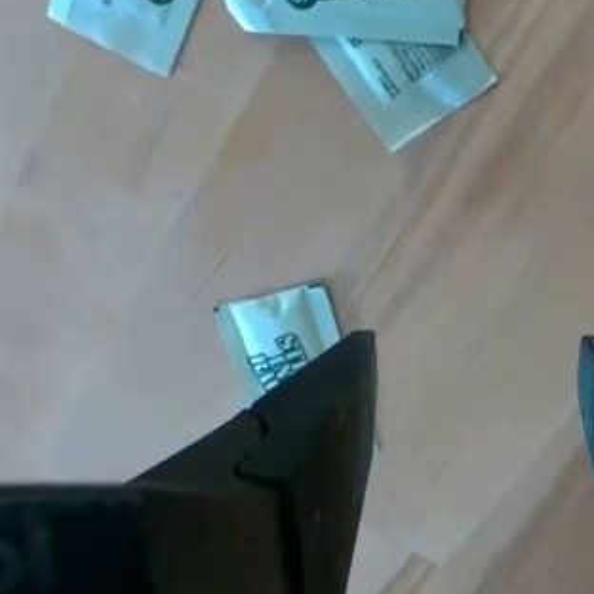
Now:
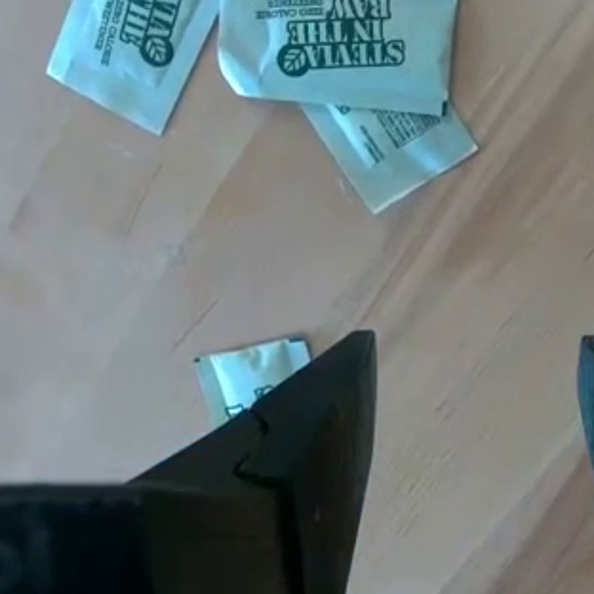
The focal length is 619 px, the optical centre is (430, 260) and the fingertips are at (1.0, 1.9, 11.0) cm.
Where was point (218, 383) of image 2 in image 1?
[239, 332]
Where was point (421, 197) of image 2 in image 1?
[440, 132]
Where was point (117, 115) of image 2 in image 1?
[122, 57]
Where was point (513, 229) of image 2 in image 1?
[535, 163]
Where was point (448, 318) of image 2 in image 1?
[470, 260]
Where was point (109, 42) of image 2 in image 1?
out of view
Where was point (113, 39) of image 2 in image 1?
out of view
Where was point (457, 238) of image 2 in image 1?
[479, 175]
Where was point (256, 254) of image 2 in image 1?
[271, 198]
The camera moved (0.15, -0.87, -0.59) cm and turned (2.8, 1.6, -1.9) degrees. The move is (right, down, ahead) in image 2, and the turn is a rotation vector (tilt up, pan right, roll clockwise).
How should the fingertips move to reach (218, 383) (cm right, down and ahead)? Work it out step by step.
Match in image 1: (239, 332)
Lens distortion: small
Without the rotation = (239, 332) rotated by (-2.8, -1.6, 1.9) degrees = (216, 357)
Disparity in y = 357 − 383 = -26 px
Pixels from centre = 357 − 260 = 97 px
Depth = (focal length × move down − pixels from centre × move ahead) ÷ disparity = (619 × (-0.87) − 97 × (-0.59)) ÷ (-26) = (-538.53 − (-57.23)) ÷ (-26) = -481.3 ÷ (-26) = 18.5 cm
Right of the camera = (x − centre x) × depth ÷ focal length = (218 − 430) × 18.5 ÷ 619 = -6.3 cm
Down from the camera = (y − centre y) × depth ÷ focal length = (383 − 260) × 18.5 ÷ 619 = 3.7 cm
From the fingertips = (right, down, depth) − fingertips = (-6.3, 3.7, 18.5) − (1.0, 1.9, 11.0) = (-7.3, 1.8, 7.5) cm
Is that point where the fingertips would close? no
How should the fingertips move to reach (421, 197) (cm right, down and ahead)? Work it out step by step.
Match in image 1: (440, 132)
Lens distortion: small
Without the rotation = (440, 132) rotated by (-2.8, -1.6, 1.9) degrees = (426, 163)
Disparity in y = 163 − 197 = -34 px
Pixels from centre = 163 − 260 = -97 px
Depth = (focal length × move down − pixels from centre × move ahead) ÷ disparity = (619 × (-0.87) − (-97) × (-0.59)) ÷ (-34) = (-538.53 − 57.23) ÷ (-34) = -595.76 ÷ (-34) = 17.5 cm
Right of the camera = (x − centre x) × depth ÷ focal length = (421 − 430) × 17.5 ÷ 619 = -0.3 cm
Down from the camera = (y − centre y) × depth ÷ focal length = (197 − 260) × 17.5 ÷ 619 = -1.8 cm
From the fingertips = (right, down, depth) − fingertips = (-0.3, -1.8, 17.5) − (1.0, 1.9, 11.0) = (-1.3, -3.7, 6.5) cm
Is that point where the fingertips would close? no
